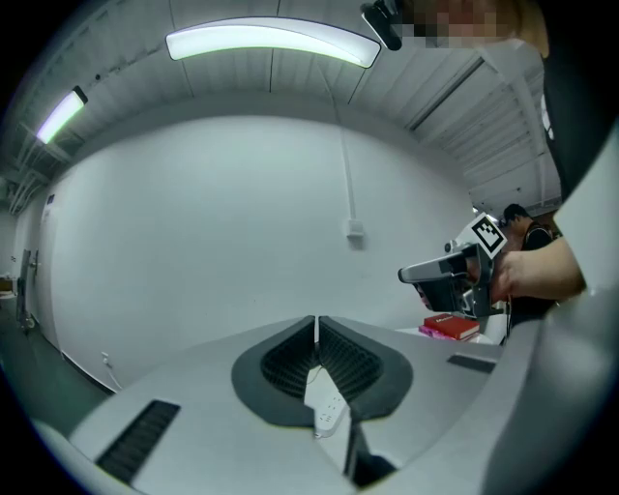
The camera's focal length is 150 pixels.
What's the depth of the surface at <313, 244> in this frame? Use mm.
about 745 mm

How far back from the lens is the surface at <299, 159>? Use mm.
about 808 mm

How far off is the surface at <382, 148> from whoever took this picture? Use mm.
about 1009 mm

Quick one: depth of the surface at <383, 299>? Use mm.
about 787 mm

How far apart, point to point, are the surface at <362, 290> and the surface at <299, 159>? Use mm.
about 857 mm

